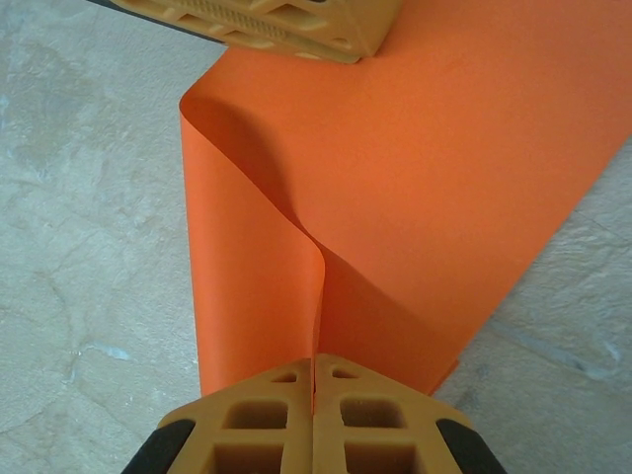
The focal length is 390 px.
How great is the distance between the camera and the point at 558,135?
8.1cm

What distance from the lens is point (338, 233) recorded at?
0.317 feet

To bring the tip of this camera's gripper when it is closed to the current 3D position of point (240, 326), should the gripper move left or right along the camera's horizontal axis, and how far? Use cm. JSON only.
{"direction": "left", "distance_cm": 2.0}

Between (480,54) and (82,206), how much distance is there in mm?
128

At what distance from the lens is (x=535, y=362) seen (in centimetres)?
8.4

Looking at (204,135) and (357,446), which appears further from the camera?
(204,135)

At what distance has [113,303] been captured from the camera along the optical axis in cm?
12.4

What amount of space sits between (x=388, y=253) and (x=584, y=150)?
0.150 ft

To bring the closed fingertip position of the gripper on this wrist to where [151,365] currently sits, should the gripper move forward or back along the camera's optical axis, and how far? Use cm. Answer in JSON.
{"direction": "forward", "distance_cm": 2.3}

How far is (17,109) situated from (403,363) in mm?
163

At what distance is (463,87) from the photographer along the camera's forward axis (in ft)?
0.289

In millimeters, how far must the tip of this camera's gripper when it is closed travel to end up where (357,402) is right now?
24

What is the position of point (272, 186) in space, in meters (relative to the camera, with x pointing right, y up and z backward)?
(-0.011, 0.013, -0.103)

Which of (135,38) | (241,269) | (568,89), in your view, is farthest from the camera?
(135,38)

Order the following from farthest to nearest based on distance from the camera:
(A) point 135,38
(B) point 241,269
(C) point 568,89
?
(A) point 135,38 → (B) point 241,269 → (C) point 568,89

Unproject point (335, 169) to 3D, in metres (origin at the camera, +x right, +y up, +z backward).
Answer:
(0.005, 0.016, -0.098)

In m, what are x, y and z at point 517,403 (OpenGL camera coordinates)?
(0.045, -0.037, -0.084)

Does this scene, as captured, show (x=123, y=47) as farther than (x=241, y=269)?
Yes

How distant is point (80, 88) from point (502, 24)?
0.437ft

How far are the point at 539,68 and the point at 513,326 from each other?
0.056m

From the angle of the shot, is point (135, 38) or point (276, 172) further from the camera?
point (135, 38)

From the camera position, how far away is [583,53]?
80 millimetres

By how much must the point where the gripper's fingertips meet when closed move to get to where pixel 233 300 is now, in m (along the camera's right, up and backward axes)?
(-0.022, 0.017, -0.008)

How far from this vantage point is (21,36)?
0.147 meters

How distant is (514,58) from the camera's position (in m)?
0.085

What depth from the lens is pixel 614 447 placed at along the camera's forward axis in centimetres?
7.8
